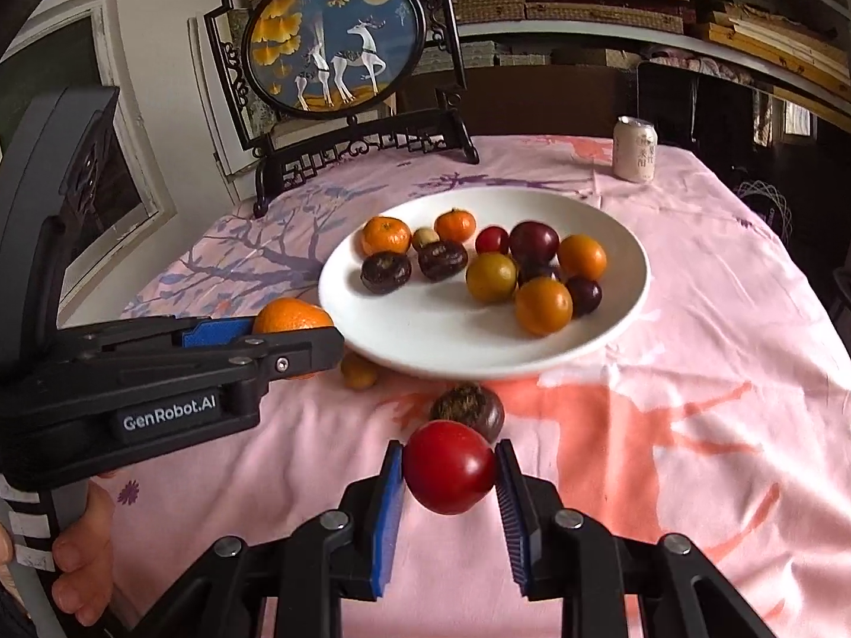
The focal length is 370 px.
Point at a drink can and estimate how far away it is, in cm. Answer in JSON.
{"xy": [633, 136], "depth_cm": 38.1}
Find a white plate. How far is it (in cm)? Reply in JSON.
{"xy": [426, 329], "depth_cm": 25.5}
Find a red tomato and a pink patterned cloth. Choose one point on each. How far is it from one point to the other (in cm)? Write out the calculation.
Red tomato: at (449, 465), depth ~ 10.7 cm
Pink patterned cloth: at (722, 422), depth ~ 17.2 cm
Difference across the image ~ 16.2 cm
Depth difference = 17.2 - 10.7 = 6.5 cm
Distance = sqrt(difference across the image**2 + depth difference**2) = sqrt(16.2**2 + 6.5**2) = 17.5 cm
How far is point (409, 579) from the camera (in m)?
0.15
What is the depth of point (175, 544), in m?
0.16
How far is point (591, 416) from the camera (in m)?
0.19
